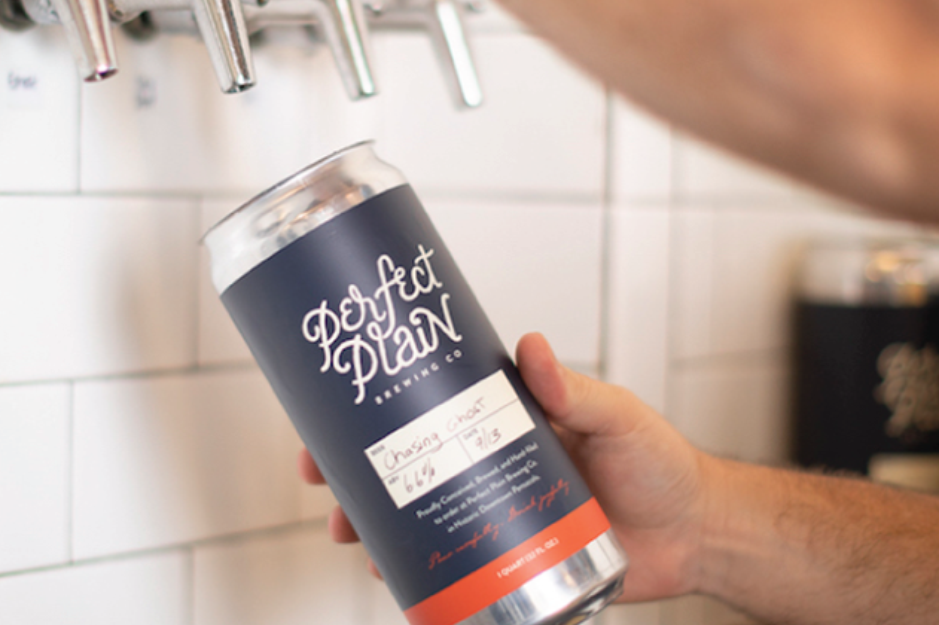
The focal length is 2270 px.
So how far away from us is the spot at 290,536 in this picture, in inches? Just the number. 43.7
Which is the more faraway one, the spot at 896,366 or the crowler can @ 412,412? spot at 896,366
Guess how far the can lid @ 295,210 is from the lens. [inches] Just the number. 31.6
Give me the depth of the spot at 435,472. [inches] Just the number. 31.4
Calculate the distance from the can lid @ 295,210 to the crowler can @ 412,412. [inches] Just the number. 3.3
